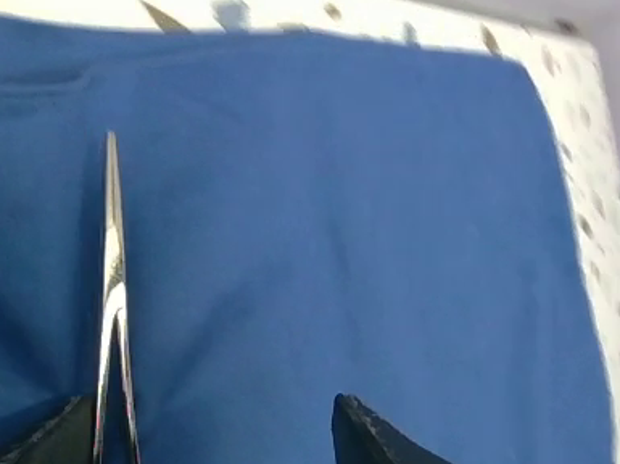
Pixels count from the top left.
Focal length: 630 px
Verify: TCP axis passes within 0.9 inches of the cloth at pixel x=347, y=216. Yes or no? no
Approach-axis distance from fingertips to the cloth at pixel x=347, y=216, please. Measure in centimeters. 9.8
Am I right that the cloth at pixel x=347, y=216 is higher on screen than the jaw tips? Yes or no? yes
